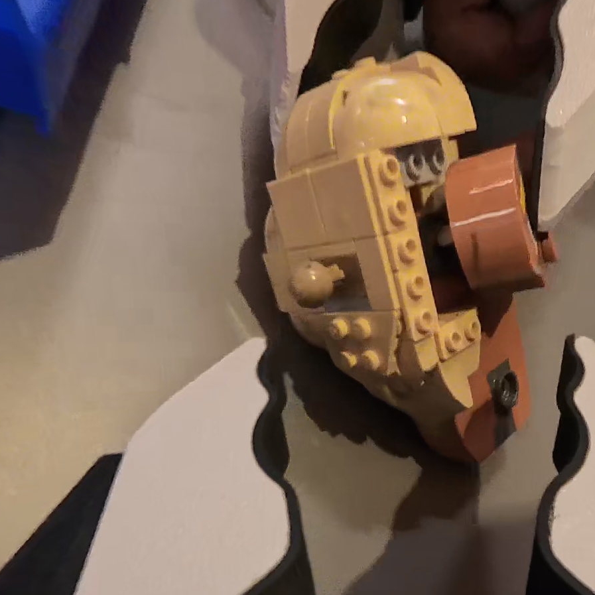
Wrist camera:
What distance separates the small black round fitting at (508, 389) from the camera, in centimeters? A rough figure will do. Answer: approx. 14 centimeters
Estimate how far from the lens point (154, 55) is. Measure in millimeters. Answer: approx. 193 millimeters
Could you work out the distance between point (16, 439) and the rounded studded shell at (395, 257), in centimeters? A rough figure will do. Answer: approx. 9 centimeters
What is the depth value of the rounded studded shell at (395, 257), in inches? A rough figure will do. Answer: approx. 4 inches
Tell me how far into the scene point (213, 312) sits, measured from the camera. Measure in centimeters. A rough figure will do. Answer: approx. 16 centimeters
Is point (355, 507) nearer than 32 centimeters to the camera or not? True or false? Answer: true
